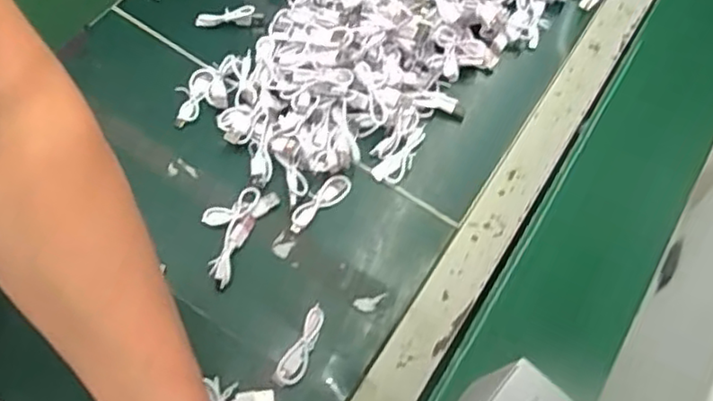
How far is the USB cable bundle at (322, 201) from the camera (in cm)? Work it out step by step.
Opposite edges: (289, 230), (348, 177)
Real size ≈ 6.6 cm
Apparent size = √((348 − 289)² + (230 − 177)²) = 79 px
Focal length ≈ 650 px
Depth = focal length × real size / apparent size = 650 × 6.6 / 79 = 54.3 cm
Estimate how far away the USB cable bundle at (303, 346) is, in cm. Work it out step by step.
Opposite edges: (323, 312), (280, 386)
Real size ≈ 6.5 cm
Apparent size = √((323 − 280)² + (386 − 312)²) = 86 px
Depth = focal length × real size / apparent size = 650 × 6.5 / 86 = 49.1 cm
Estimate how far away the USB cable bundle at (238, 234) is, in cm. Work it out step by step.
Opposite edges: (276, 193), (217, 287)
Real size ≈ 9.0 cm
Apparent size = √((276 − 217)² + (287 − 193)²) = 111 px
Depth = focal length × real size / apparent size = 650 × 9.0 / 111 = 52.7 cm
